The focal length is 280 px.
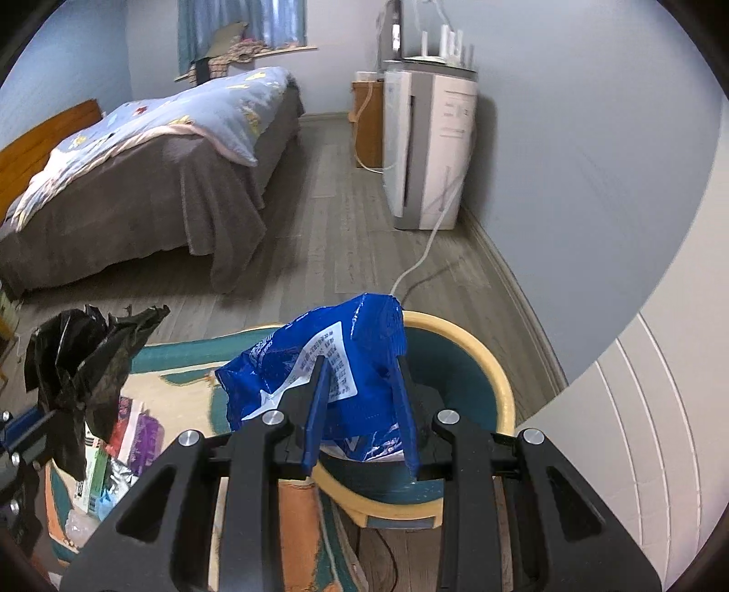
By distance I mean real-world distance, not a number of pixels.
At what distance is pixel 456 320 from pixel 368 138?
1097mm

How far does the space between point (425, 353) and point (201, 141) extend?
69.6 cm

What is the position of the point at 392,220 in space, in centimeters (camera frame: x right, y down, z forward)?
(11.9, -29.6, 103.6)

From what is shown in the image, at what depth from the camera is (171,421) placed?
11.16 inches

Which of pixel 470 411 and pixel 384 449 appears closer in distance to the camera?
pixel 384 449

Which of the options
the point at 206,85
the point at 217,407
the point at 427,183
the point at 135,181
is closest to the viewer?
the point at 217,407

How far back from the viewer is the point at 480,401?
32.9cm

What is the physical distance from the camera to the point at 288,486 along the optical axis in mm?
239

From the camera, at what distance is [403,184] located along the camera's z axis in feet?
2.817

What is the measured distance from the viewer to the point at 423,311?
0.721 metres

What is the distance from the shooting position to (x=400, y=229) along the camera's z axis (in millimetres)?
986

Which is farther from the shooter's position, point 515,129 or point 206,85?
point 206,85

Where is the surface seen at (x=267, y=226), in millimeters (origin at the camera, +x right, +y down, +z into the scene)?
(-360, -278, 1021)

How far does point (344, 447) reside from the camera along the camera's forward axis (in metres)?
0.113

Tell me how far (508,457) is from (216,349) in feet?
1.244

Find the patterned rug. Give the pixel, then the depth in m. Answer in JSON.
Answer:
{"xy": [182, 382], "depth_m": 0.319}

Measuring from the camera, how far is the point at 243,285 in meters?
0.790

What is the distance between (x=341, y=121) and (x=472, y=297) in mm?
2526
